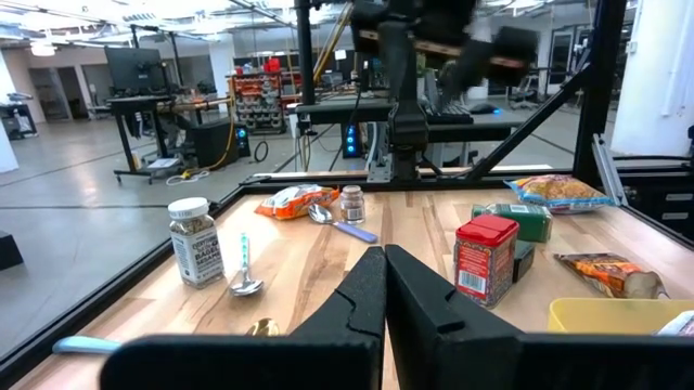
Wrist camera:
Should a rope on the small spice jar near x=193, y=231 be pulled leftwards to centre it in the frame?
no
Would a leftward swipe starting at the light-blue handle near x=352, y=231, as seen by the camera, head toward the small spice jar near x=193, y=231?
yes
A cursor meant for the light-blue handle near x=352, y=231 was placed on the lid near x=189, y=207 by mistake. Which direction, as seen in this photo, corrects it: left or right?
right
